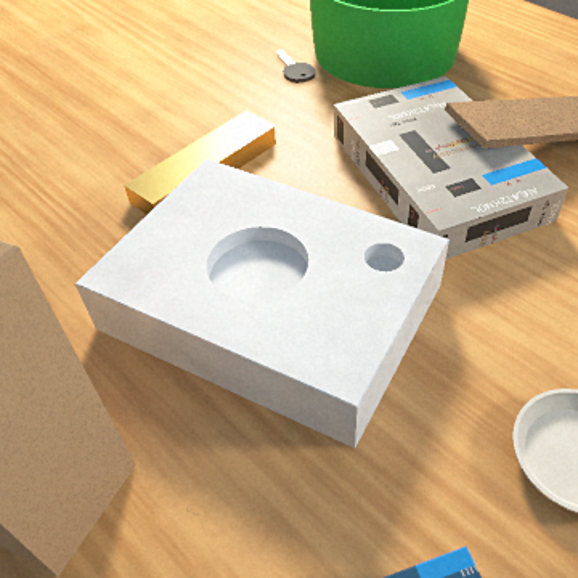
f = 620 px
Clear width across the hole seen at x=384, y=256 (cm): 1.9
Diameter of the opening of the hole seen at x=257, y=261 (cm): 4.9
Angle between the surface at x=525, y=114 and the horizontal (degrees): 12
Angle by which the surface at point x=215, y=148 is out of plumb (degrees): 90
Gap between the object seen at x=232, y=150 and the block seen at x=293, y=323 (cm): 1.4
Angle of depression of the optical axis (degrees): 48
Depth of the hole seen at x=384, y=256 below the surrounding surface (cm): 0.9
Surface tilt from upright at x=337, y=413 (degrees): 0
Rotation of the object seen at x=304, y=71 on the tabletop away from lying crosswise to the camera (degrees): 65
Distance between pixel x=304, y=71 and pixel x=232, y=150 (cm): 12.3
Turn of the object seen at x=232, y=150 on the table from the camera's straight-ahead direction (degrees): 46
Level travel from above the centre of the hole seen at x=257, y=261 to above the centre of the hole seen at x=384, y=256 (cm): 6.1
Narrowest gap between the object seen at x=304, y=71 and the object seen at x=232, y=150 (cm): 6.7
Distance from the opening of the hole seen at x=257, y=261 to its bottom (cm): 1.0
